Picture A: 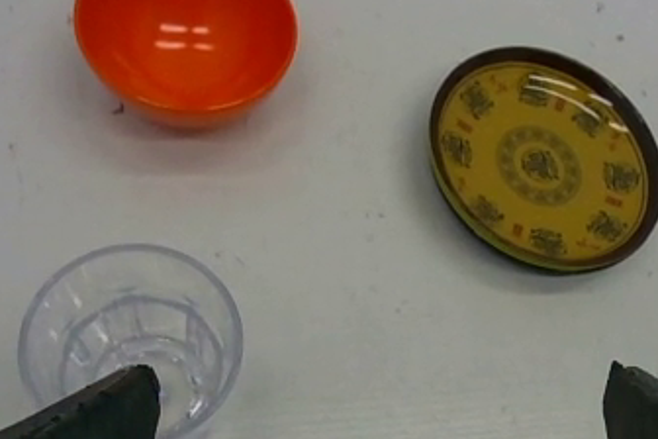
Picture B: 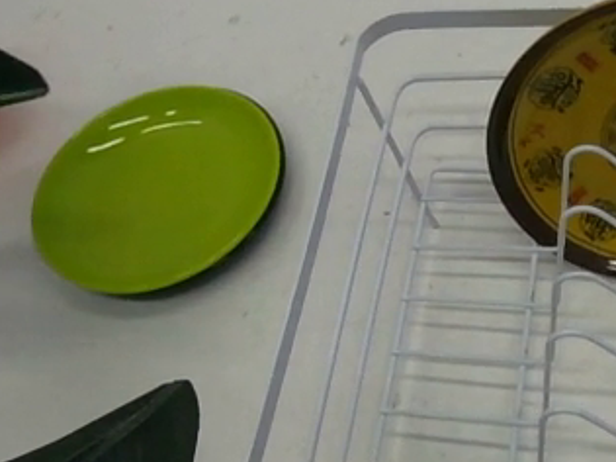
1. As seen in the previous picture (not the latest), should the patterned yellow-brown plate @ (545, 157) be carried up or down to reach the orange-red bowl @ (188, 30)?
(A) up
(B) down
(A) up
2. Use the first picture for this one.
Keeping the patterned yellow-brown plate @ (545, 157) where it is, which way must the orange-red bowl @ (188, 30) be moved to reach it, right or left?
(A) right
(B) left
(A) right
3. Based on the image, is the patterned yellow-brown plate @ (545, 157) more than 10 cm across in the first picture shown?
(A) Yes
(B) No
(A) Yes
